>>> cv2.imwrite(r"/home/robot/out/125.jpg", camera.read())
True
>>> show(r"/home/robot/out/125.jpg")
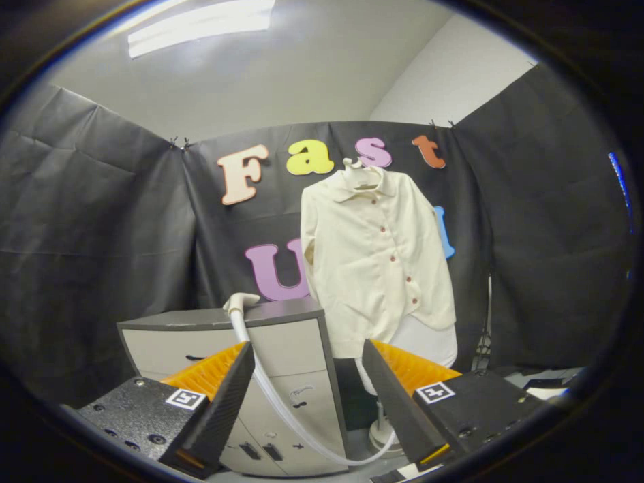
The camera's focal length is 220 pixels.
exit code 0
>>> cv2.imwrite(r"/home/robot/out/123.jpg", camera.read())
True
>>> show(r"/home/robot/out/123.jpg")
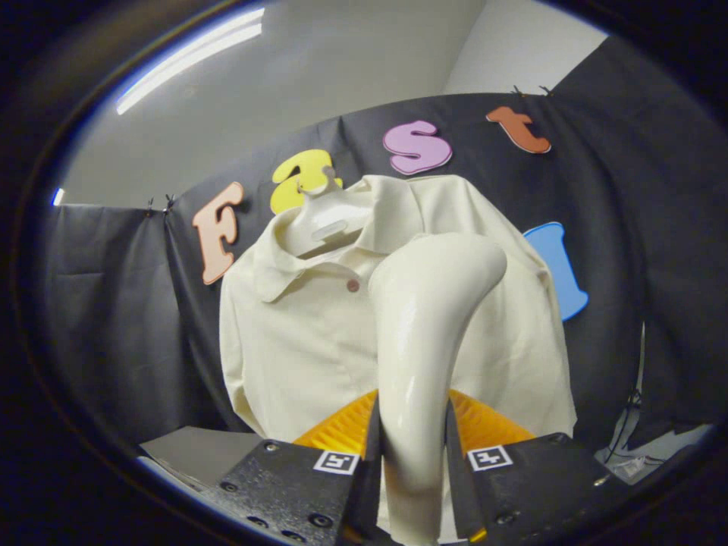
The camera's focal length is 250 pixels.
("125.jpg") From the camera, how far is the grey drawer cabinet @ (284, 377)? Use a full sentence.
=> The grey drawer cabinet @ (284, 377) has a depth from the camera of 42.8 centimetres.
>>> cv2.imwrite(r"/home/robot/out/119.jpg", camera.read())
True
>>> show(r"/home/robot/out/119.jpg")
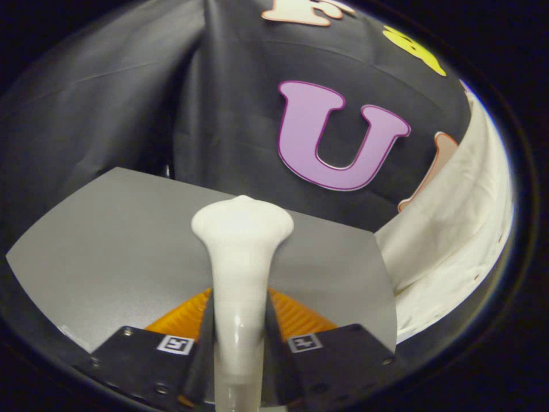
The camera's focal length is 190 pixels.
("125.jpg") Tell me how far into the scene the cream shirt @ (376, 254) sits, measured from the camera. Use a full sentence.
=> Seen from the camera, the cream shirt @ (376, 254) lies at a depth of 65.5 centimetres.
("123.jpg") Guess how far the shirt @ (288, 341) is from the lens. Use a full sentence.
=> The distance from the camera to the shirt @ (288, 341) is 24.1 centimetres.
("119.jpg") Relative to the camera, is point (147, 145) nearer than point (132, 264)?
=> no
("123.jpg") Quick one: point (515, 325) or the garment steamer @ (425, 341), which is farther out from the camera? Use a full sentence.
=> Comparing the garment steamer @ (425, 341) with point (515, 325), the object at greater depth is point (515, 325).
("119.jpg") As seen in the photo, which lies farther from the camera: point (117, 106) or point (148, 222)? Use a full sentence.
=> Of point (117, 106) and point (148, 222), the more remote from the camera is point (117, 106).
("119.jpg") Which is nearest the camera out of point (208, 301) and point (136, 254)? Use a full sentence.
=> Measured from the camera, the closer of point (208, 301) and point (136, 254) is point (208, 301).
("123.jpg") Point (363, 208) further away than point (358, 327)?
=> yes
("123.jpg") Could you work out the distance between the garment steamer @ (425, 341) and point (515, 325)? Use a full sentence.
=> Taking depth into account, the garment steamer @ (425, 341) and point (515, 325) are 17.0 centimetres apart.
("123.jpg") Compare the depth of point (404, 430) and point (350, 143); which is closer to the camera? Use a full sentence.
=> Between point (350, 143) and point (404, 430), the nearer to the camera turns out to be point (404, 430).
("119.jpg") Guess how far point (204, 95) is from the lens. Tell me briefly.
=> Judging by eye, point (204, 95) is 43.6 centimetres from the camera.
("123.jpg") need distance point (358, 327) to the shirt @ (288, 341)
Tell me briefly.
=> distance from point (358, 327) to the shirt @ (288, 341) is roughly 7.8 centimetres
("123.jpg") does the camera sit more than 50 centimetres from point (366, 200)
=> no
